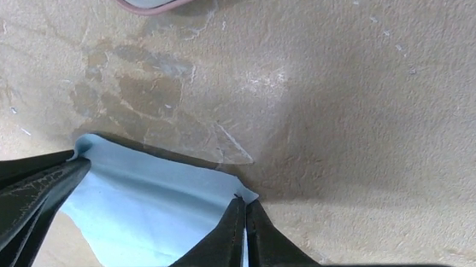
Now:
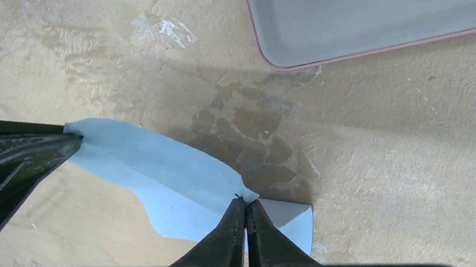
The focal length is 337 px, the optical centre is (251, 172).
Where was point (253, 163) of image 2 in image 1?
[163, 148]
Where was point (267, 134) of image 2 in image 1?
[170, 109]
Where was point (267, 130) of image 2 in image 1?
[167, 103]
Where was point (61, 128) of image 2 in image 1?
moved
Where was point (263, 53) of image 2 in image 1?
out of view
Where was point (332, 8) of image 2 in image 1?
out of view
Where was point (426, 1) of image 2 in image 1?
out of view
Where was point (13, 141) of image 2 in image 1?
moved
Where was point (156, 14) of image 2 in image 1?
out of view
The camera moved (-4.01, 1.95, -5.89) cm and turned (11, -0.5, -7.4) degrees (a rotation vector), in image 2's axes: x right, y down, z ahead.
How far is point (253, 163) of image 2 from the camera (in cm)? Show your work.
Match in image 1: (163, 148)
Lens distortion: small
Without the rotation = (163, 148) rotated by (-11, 0.5, 7.4) degrees = (166, 202)
Shift in x = 166 - 253 = -87 px
Pixels from centre = 166 - 251 = -85 px
Depth = (focal length × move right - pixels from centre × move ahead) / shift = (337 × (-4.01) - (-85) × (-5.89)) / (-87) = (-1351.37 - 500.65) / (-87) = -1852.02 / (-87) = 21.3 cm
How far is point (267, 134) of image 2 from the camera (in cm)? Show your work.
Match in image 1: (170, 109)
Lens distortion: small
Without the rotation = (170, 109) rotated by (-11, 0.5, 7.4) degrees = (179, 165)
Shift in x = 179 - 267 = -88 px
Pixels from centre = 179 - 251 = -72 px
Depth = (focal length × move right - pixels from centre × move ahead) / shift = (337 × (-4.01) - (-72) × (-5.89)) / (-88) = (-1351.37 - 424.08) / (-88) = -1775.45 / (-88) = 20.2 cm
